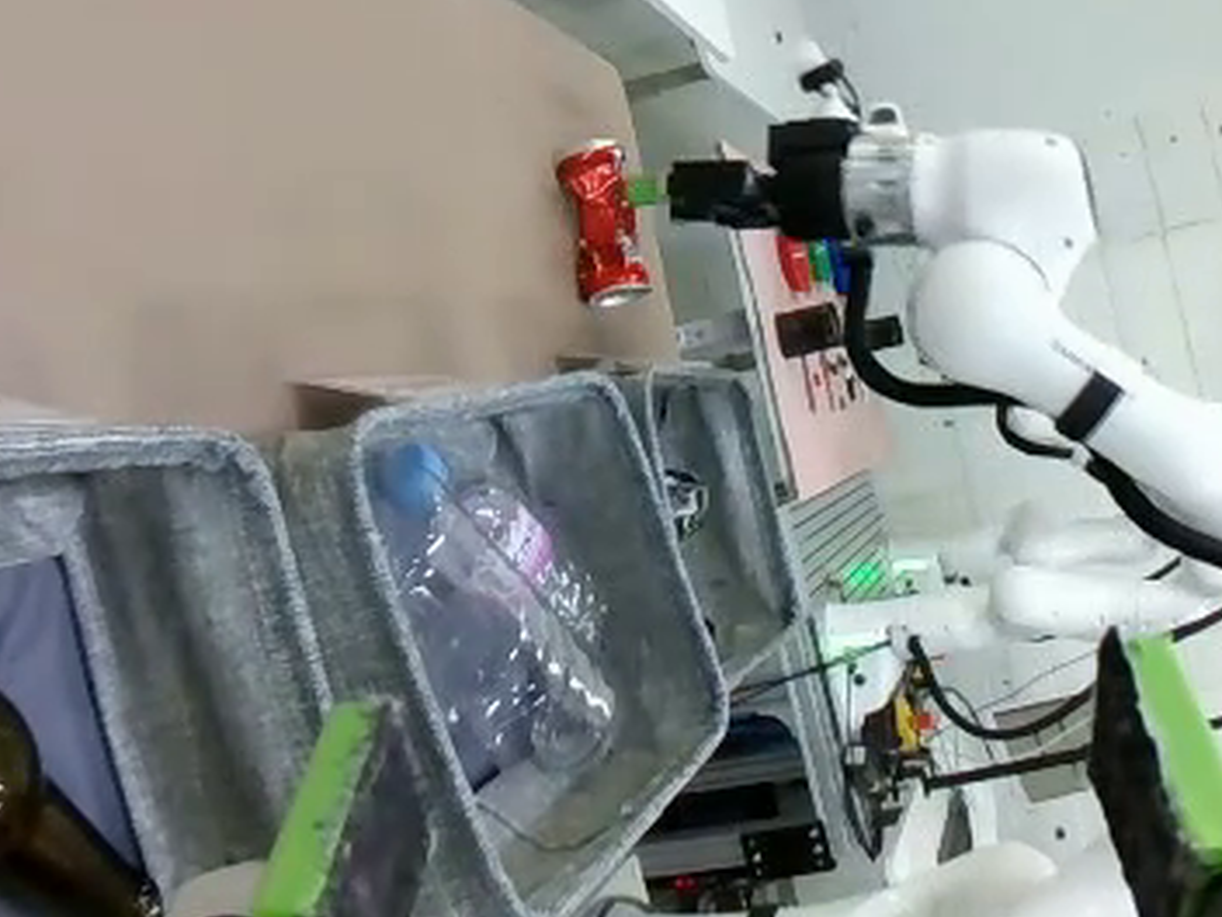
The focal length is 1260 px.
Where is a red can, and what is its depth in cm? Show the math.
Location: (609, 258)
Endpoints: (583, 146), (618, 302)
Size in the image = √((618 - 583)² + (302 - 146)²) = 160 px
True size ≈ 12.6 cm
Depth = focal length × true size / size in the image = 1260 × 12.6 / 160 = 99.2 cm
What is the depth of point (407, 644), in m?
0.46
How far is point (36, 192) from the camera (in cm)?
43.5
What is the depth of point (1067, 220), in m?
0.87
